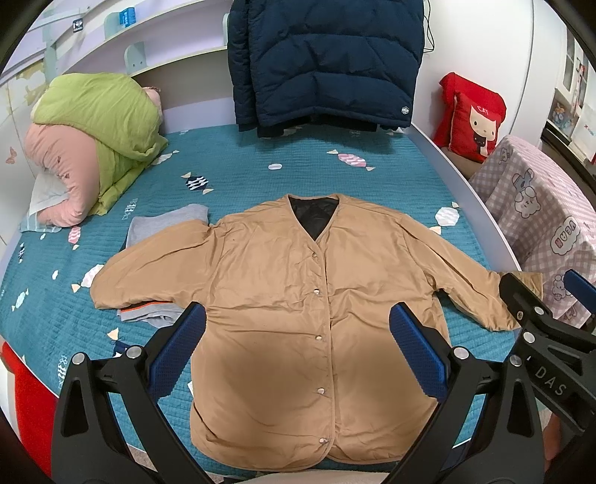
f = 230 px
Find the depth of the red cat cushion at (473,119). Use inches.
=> 27.8 in
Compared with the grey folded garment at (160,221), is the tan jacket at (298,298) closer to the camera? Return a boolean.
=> true
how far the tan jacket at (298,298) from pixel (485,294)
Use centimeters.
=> 40.7 cm
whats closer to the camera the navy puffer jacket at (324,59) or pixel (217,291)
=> pixel (217,291)
